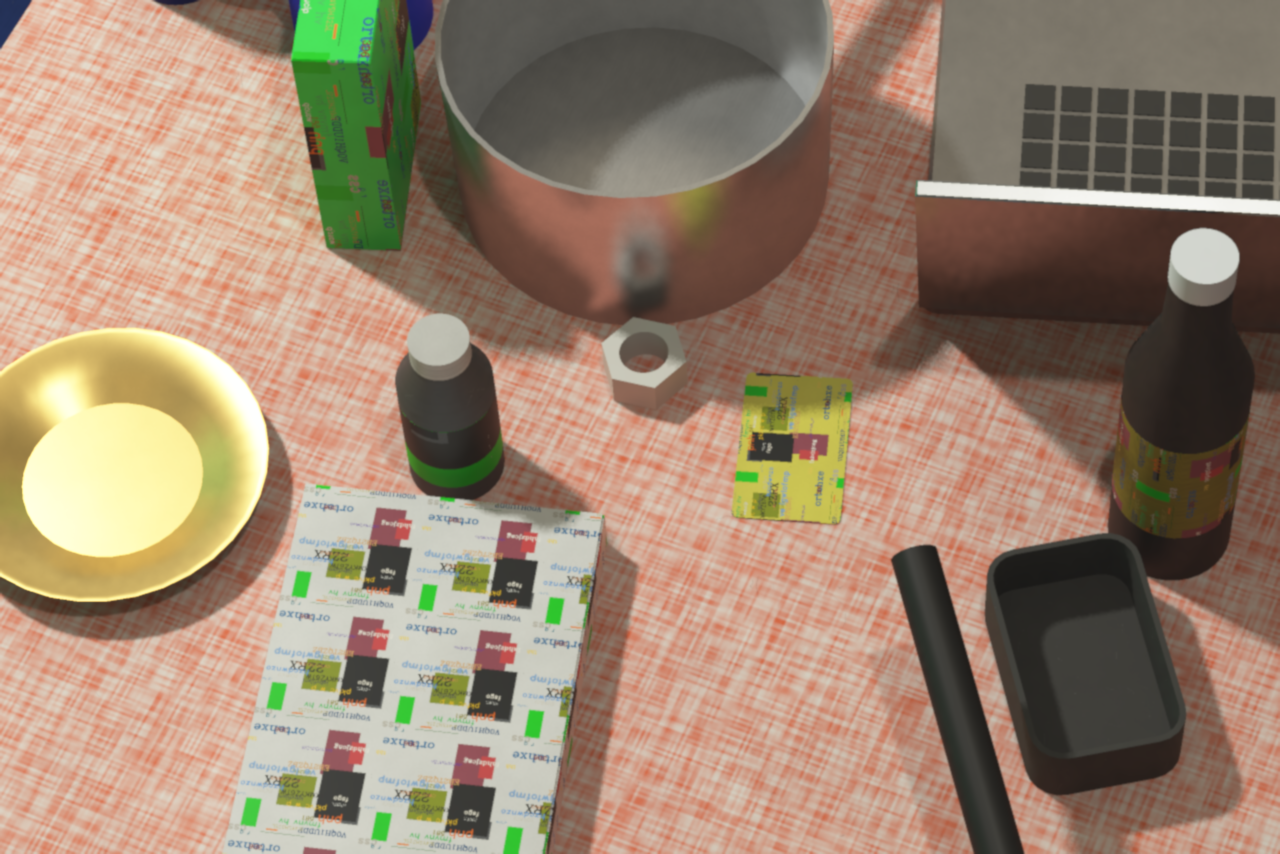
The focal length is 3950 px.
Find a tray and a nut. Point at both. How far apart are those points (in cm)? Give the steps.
Tray: at (1084, 664), depth ≈ 189.7 cm
Nut: at (642, 343), depth ≈ 200.1 cm
Difference across the image ≈ 26.3 cm
Depth difference = 200.1 - 189.7 = 10.4 cm
Distance = √(difference across the image² + depth difference²) = √(26.3² + 10.4²) = 28.3 cm
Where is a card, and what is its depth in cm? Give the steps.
Location: (792, 448)
Edges: (739, 443), (846, 453)
Size in pixels = √((846 - 739)² + (453 - 443)²) = 107 px
Real size ≈ 5.3 cm
Distance from the camera = focal length × real size / size in pixels = 3950 × 5.3 / 107 = 195.7 cm
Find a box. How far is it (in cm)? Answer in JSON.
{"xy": [358, 116], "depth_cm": 195.5}
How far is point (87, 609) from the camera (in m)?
1.942
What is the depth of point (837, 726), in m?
1.888
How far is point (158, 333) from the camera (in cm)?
200.4
